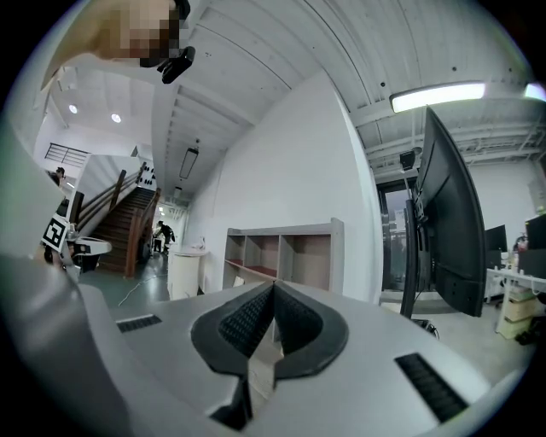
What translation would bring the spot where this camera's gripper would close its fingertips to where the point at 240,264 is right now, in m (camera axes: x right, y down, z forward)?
(-0.245, 0.283, 0.775)

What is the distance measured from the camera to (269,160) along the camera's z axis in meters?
1.075

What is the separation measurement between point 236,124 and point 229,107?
1.642 ft

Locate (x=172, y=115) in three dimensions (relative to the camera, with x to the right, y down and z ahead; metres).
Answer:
(-1.583, -1.580, 1.355)

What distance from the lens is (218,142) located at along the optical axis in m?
2.052

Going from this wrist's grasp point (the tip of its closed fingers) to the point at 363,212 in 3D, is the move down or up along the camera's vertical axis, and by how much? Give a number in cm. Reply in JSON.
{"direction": "up", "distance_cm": 7.3}

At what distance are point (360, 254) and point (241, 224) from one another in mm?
976

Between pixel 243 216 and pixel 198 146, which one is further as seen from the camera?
pixel 198 146

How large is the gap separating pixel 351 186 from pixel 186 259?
1586 mm

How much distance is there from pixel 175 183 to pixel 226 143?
270.0 cm

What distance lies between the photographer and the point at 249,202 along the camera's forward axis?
115.8 cm

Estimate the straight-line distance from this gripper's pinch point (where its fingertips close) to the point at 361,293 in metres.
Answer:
0.527

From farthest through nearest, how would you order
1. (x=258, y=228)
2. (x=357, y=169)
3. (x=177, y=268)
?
(x=177, y=268) → (x=258, y=228) → (x=357, y=169)

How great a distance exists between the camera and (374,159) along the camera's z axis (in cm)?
198.3

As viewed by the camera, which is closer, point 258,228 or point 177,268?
point 258,228

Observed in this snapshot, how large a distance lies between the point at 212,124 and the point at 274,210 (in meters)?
1.884

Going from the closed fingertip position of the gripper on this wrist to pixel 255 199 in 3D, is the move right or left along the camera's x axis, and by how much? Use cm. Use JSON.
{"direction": "left", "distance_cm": 16.2}

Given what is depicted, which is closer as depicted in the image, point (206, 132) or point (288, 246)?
point (288, 246)

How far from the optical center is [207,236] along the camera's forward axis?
6.285 feet

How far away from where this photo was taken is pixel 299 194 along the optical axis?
752 mm

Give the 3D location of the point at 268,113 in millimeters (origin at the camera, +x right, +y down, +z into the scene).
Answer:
(-84, -1307, 1348)

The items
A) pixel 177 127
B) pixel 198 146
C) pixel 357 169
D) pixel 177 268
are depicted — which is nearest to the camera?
pixel 357 169

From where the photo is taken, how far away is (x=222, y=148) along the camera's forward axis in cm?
218.0

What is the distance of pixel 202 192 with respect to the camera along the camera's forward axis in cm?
298.3

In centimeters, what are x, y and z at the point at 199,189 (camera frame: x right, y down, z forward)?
(-232.5, -85.1, 357.0)

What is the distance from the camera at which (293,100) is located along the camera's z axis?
1026 mm

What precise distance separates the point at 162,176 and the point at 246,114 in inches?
130.31
